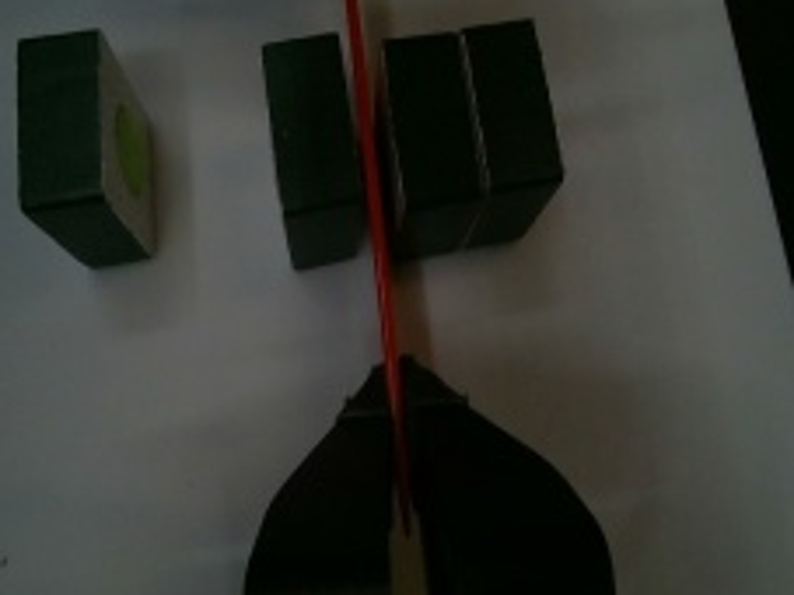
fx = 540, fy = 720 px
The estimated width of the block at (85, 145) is 3 cm.
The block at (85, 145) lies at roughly 12 cm from the camera.
